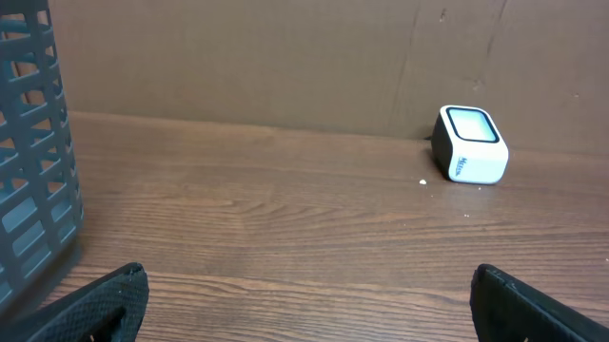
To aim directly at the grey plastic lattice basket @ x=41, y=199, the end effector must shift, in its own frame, down.
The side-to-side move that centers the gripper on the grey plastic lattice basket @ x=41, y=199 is 0.192 metres left.
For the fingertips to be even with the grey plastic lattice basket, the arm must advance 0.120 metres.
